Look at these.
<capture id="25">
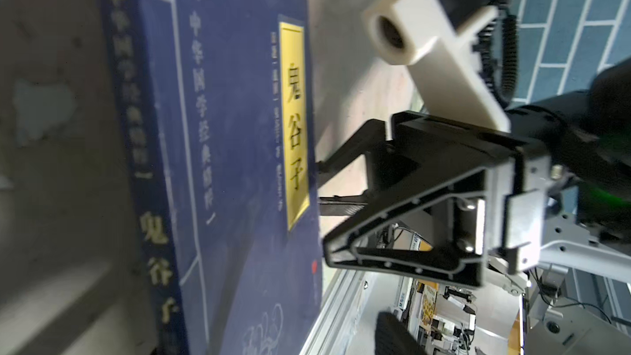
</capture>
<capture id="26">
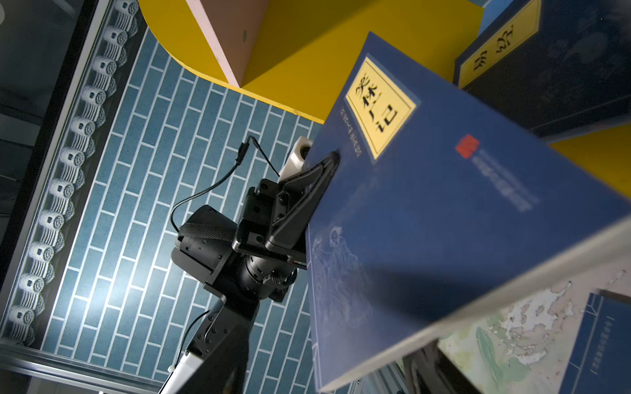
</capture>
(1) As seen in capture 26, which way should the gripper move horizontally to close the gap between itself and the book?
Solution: Right.
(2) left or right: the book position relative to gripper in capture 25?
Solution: Left.
